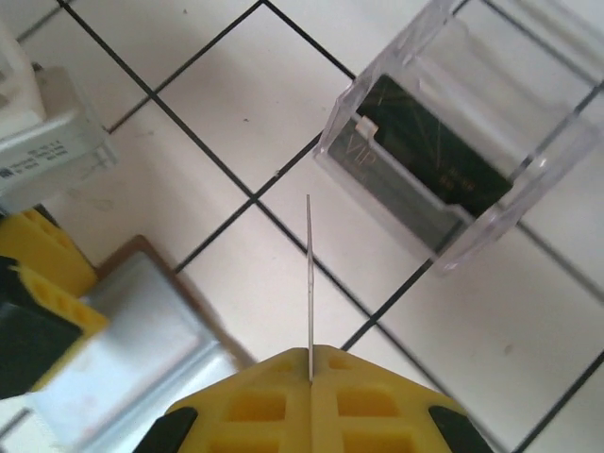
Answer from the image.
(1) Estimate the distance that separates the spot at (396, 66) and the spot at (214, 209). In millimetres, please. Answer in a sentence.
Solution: My estimate is 147 millimeters.
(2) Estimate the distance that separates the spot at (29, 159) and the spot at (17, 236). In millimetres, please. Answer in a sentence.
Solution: My estimate is 68 millimeters.
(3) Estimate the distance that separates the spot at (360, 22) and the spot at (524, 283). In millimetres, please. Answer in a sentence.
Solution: My estimate is 193 millimeters.
